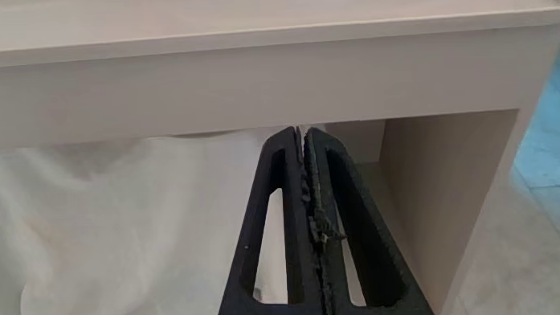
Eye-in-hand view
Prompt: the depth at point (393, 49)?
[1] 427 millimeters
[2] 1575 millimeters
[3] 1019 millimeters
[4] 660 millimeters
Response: 1

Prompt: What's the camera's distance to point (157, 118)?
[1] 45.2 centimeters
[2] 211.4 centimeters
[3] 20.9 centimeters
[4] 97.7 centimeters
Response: 1

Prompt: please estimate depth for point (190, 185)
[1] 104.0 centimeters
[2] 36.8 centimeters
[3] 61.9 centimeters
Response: 3

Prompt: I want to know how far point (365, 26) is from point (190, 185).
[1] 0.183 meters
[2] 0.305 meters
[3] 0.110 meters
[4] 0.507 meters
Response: 2

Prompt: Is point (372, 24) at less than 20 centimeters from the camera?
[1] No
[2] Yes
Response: 1

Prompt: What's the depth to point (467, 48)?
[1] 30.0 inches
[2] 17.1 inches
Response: 2

